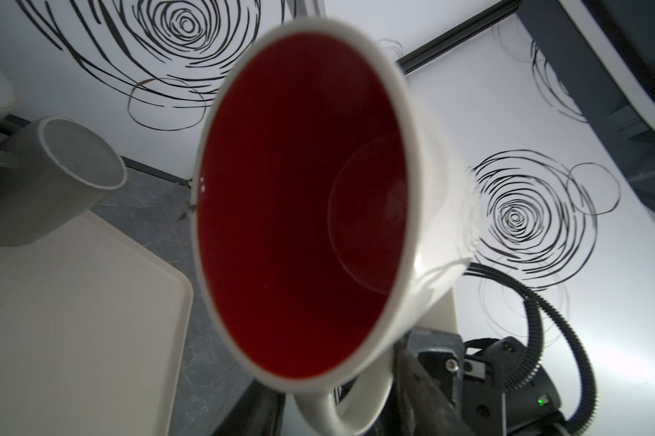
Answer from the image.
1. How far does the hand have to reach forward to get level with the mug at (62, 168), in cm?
15.4 centimeters
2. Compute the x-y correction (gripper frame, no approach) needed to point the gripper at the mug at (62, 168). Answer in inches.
left 9.6 inches, up 1.2 inches
